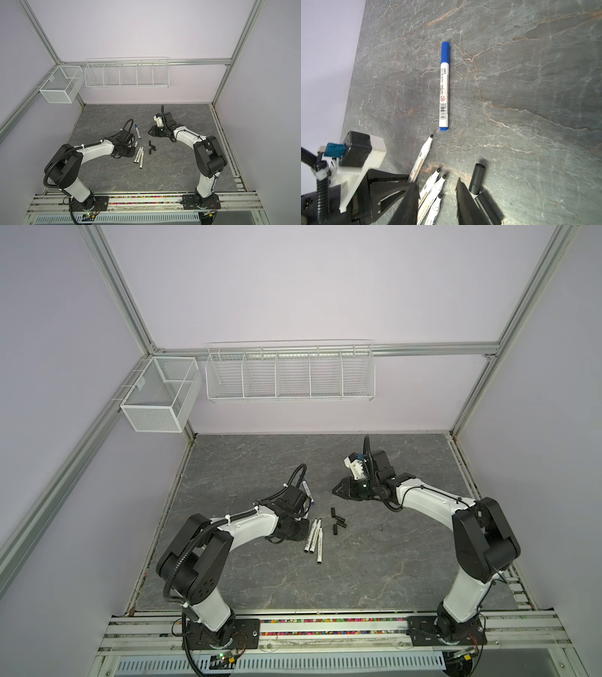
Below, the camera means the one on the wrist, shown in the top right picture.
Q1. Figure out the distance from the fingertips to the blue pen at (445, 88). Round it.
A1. ~15 centimeters.

